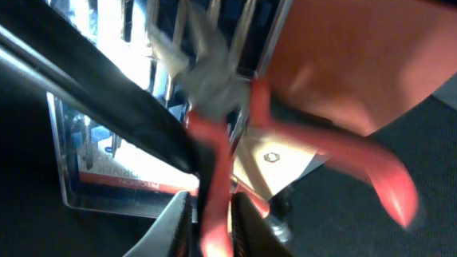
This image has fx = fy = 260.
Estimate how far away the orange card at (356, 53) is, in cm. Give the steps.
Real size: about 6.1 cm
Edge pixels: (283, 29), (442, 82)
Size in the image = sqrt((442 - 283)^2 + (82 - 29)^2) = 168 px
Depth = focal length * real size / size in the image = 260 * 6.1 / 168 = 9.4 cm
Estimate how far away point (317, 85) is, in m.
0.10
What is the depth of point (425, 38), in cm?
8.4
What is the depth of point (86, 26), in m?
0.09
